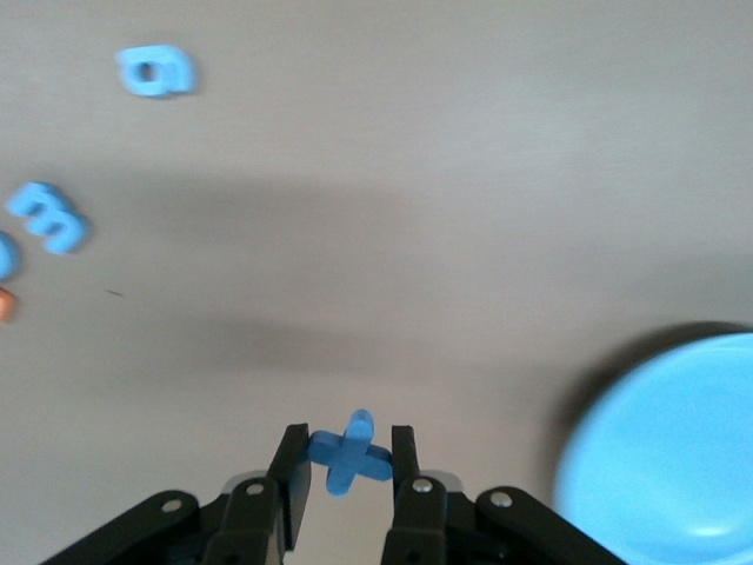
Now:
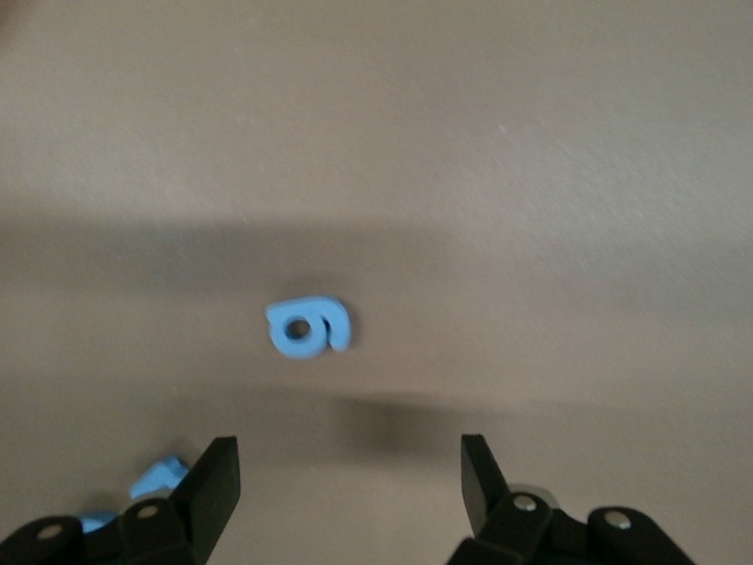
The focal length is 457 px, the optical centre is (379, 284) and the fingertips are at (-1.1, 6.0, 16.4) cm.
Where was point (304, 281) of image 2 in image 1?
[156, 34]
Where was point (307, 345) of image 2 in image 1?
[156, 87]
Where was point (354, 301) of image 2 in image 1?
[198, 53]
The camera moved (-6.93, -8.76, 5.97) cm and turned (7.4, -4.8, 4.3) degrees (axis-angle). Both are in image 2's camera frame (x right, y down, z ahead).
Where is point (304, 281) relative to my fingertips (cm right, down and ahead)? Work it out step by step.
Same point in image 1: (156, 34)
Lens distortion: small
Without the rotation = (156, 34) rotated by (-7.4, 4.8, -4.3) degrees = (198, 127)
Shift in y = 127 - 281 = -154 px
Pixels from centre = 127 - 284 = -157 px
Depth = (focal length × move down - pixels from centre × move ahead) / shift = (457 × (-8.76) - (-157) × 5.97) / (-154) = (-4003.32 - (-937.29)) / (-154) = -3066.03 / (-154) = 19.9 cm
Right of the camera = (x - centre x) × depth / focal length = (304 - 379) × 19.9 / 457 = -3.3 cm
Down from the camera = (y - centre y) × depth / focal length = (281 - 284) × 19.9 / 457 = -0.1 cm
Offset = (right, down, depth) - fingertips = (-3.3, -0.1, 19.9) - (-1.1, 6.0, 16.4) = (-2.2, -6.1, 3.5) cm
Between the fingers? no
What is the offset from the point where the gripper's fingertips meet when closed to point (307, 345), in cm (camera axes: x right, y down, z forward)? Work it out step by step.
Same point in image 1: (156, 87)
Lens distortion: small
Without the rotation = (156, 87) rotated by (-7.4, 4.8, -4.3) degrees = (199, 174)
Shift in y = 174 - 345 = -171 px
Pixels from centre = 174 - 284 = -110 px
Depth = (focal length × move down - pixels from centre × move ahead) / shift = (457 × (-8.76) - (-110) × 5.97) / (-171) = (-4003.32 - (-656.7)) / (-171) = -3346.62 / (-171) = 19.6 cm
Right of the camera = (x - centre x) × depth / focal length = (307 - 379) × 19.6 / 457 = -3.1 cm
Down from the camera = (y - centre y) × depth / focal length = (345 - 284) × 19.6 / 457 = 2.6 cm
Offset = (right, down, depth) - fingertips = (-3.1, 2.6, 19.6) - (-1.1, 6.0, 16.4) = (-2.0, -3.4, 3.2) cm
Between the fingers? no
